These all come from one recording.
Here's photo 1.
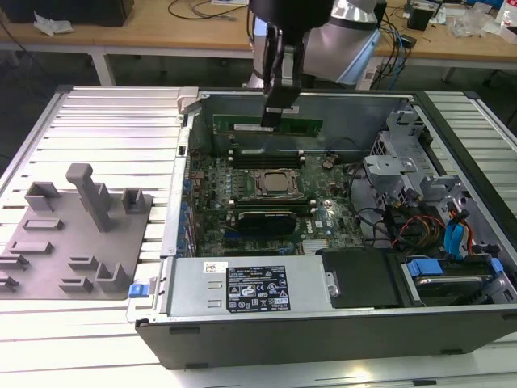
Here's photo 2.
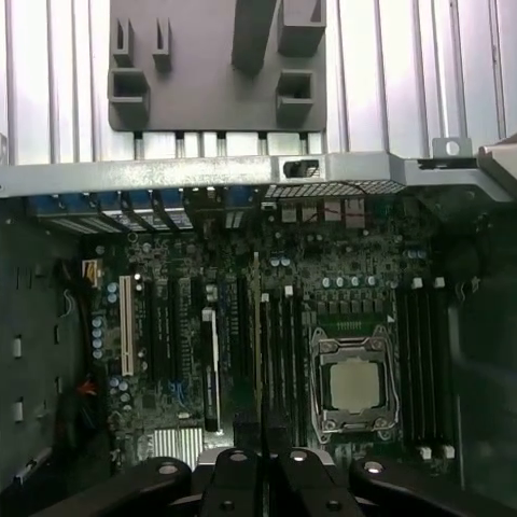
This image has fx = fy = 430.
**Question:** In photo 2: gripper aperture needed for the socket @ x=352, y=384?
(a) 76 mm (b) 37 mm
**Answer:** a

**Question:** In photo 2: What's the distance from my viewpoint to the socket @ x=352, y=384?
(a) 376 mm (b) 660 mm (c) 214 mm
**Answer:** a

